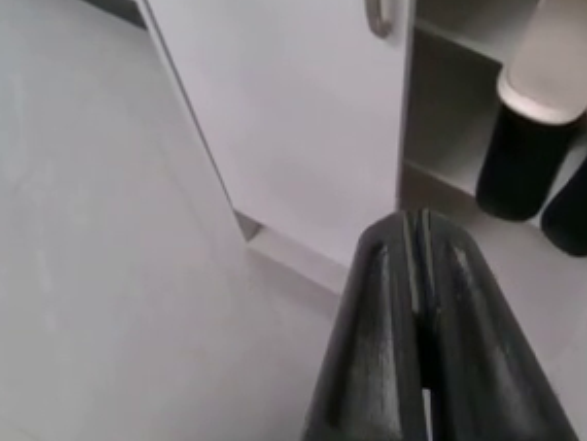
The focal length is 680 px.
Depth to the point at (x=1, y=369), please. 116.2 centimeters
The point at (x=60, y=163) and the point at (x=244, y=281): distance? 41.7 centimeters
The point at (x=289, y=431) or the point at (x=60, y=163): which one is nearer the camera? the point at (x=289, y=431)
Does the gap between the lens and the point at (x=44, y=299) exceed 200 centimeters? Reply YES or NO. NO
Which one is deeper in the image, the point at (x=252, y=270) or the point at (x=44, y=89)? the point at (x=44, y=89)
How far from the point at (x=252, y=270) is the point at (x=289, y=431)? 27.0 centimeters
